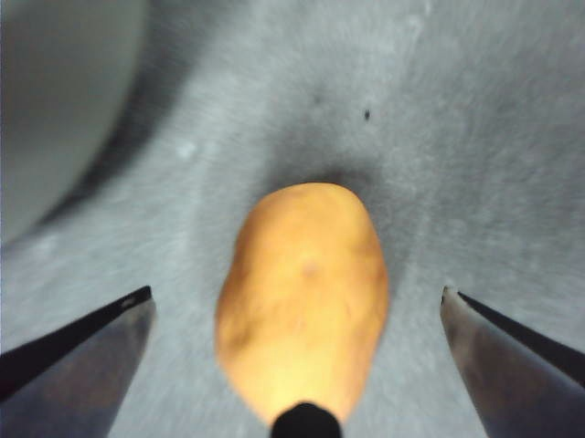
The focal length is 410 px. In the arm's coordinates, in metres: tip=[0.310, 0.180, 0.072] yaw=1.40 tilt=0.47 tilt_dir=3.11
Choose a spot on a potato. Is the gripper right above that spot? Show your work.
Potato: pixel (303, 301)
Where the gripper would land: (299, 297)
Gap right in the picture ~ 0.001 m
Gap up in the picture ~ -0.001 m
Picture right, in the arm's axes = (cos(yaw), sin(yaw)) = (cos(1.40), sin(1.40)) = (0.170, 0.985)
Picture up, in the arm's axes = (-sin(yaw), cos(yaw)) = (-0.985, 0.170)
Move = gap right * picture right + gap up * picture up = 0.001 * (0.170, 0.985) + (-0.001) * (-0.985, 0.170) = (0.001, 0.001) m
New position = tip + move = (0.310, 0.180) + (0.001, 0.001) = (0.311, 0.181) m
Length of the move = sqrt(0.001**2 + 0.001**2) = 0.001 m
Lined up (within 0.02 m)? 0.001 < 0.02, so yes
